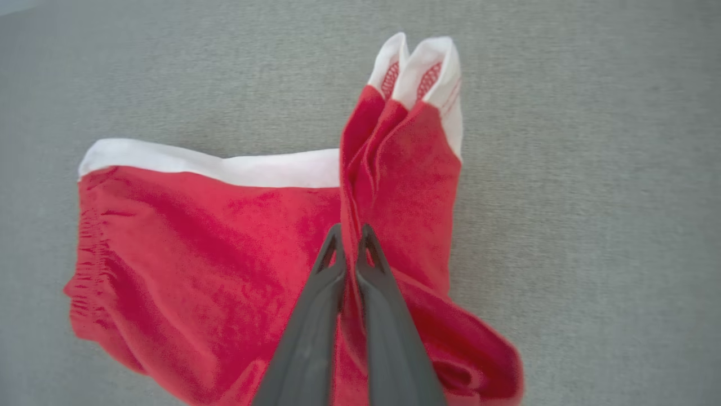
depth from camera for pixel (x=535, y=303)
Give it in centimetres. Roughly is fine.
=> around 15 cm
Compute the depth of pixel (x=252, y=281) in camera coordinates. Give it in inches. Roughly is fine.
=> around 6 in
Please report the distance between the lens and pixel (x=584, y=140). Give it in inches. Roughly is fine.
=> around 6 in
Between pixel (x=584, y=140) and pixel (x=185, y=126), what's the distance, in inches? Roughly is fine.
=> around 10 in
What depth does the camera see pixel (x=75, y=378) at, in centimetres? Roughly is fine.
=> around 20 cm
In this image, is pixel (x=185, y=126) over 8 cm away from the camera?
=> yes
